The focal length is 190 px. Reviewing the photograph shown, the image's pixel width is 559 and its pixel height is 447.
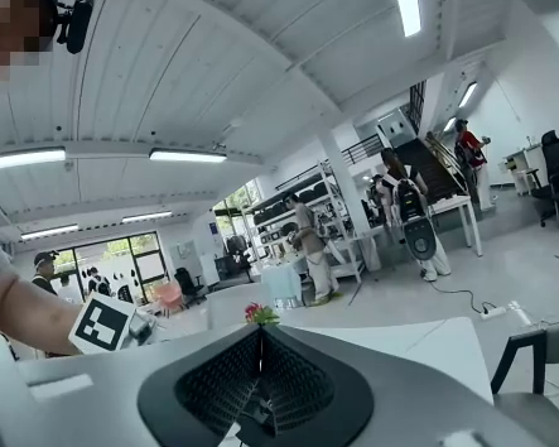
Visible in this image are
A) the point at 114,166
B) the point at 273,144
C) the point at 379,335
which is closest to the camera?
the point at 379,335

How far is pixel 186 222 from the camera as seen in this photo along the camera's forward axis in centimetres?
526.9

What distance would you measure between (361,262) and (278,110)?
286.1cm

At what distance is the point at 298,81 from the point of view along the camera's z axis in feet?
7.405

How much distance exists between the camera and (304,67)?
200.8 cm

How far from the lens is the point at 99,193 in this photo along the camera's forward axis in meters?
2.694

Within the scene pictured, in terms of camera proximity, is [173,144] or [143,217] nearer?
[173,144]

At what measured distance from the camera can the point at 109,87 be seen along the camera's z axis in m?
1.196

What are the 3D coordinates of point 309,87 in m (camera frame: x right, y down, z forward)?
(0.412, -1.735, 2.175)

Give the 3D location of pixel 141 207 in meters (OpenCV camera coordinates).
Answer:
(-3.108, -0.383, 3.718)

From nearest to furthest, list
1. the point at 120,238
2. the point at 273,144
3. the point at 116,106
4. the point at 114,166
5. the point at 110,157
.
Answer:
the point at 116,106, the point at 110,157, the point at 114,166, the point at 273,144, the point at 120,238

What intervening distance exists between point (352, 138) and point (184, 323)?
30.844ft

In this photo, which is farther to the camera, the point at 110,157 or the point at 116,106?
the point at 110,157

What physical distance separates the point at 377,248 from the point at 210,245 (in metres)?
4.527

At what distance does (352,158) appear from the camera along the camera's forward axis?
8.478 m

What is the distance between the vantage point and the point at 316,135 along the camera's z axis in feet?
11.385

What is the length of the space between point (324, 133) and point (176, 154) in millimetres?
2585

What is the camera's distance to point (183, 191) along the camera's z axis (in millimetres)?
4367

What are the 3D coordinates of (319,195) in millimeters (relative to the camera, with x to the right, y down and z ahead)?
(662, -466, 3105)

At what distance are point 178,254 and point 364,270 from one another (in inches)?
183.50

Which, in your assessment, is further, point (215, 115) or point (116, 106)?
point (215, 115)

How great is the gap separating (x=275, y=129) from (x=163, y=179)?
95.25 inches

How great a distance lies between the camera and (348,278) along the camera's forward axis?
3206 millimetres
